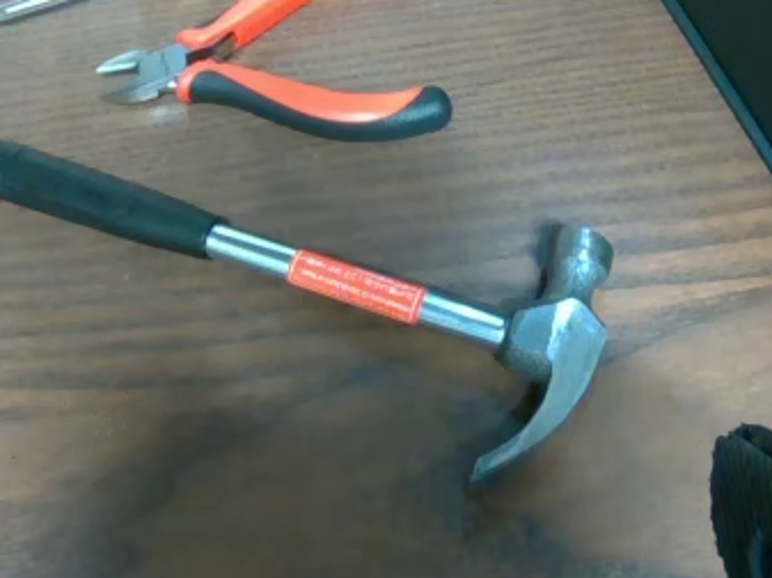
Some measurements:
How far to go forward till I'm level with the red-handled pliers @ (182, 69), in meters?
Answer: Close to 0.152 m.
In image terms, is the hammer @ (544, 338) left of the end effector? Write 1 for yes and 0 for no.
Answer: 0
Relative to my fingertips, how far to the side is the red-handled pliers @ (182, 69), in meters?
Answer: For the red-handled pliers @ (182, 69): 0.053 m to the left.
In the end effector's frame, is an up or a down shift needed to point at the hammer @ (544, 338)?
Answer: In the gripper's own frame, the vertical direction toward the hammer @ (544, 338) is down.
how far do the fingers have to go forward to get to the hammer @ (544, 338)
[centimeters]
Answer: Roughly 7.0 cm.
